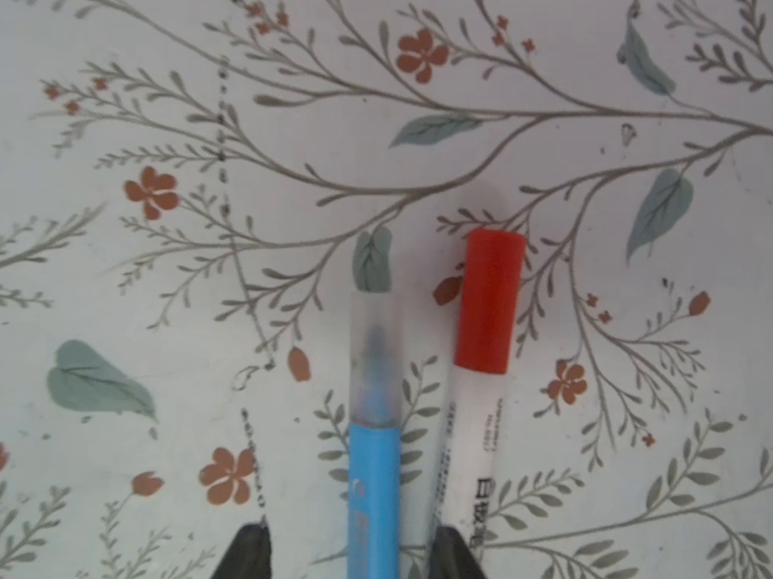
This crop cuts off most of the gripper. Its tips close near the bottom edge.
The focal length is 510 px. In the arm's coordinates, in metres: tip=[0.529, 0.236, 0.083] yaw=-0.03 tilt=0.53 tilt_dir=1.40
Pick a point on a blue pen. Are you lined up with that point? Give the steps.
Blue pen: at (370, 533)
Spot straight below the gripper: (328, 455)
Error right in the image ≈ 0.012 m
Error up in the image ≈ -0.017 m
Image right, in the arm's axes = (cos(yaw), sin(yaw)) = (cos(-0.03), sin(-0.03)) = (1.000, -0.030)
Image up, in the arm's axes = (-sin(yaw), cos(yaw)) = (0.030, 1.000)
Move = error right × image right + error up × image up = 0.012 × (1.000, -0.030) + (-0.017) × (0.030, 1.000) = (0.011, -0.017) m
Target = tip + move = (0.529, 0.236) + (0.011, -0.017) = (0.540, 0.219) m
Distance to move = √(0.011² + (-0.017)²) = 0.02025 m
Lined up (within 0.02 m)? 0.02025 ≥ 0.02, so no
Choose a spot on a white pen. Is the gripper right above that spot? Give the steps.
White pen: at (472, 446)
Spot straight below the gripper: (328, 455)
Error right in the image ≈ 0.040 m
Error up in the image ≈ 0.005 m
Image right, in the arm's axes = (cos(yaw), sin(yaw)) = (cos(-0.03), sin(-0.03)) = (1.000, -0.030)
Image up, in the arm's axes = (-sin(yaw), cos(yaw)) = (0.030, 1.000)
Move = error right × image right + error up × image up = 0.040 × (1.000, -0.030) + 0.005 × (0.030, 1.000) = (0.040, 0.004) m
Target = tip + move = (0.529, 0.236) + (0.040, 0.004) = (0.569, 0.240) m
Distance to move = √(0.040² + 0.004²) = 0.040 m
Lined up (within 0.02 m)? 0.040 ≥ 0.02, so no
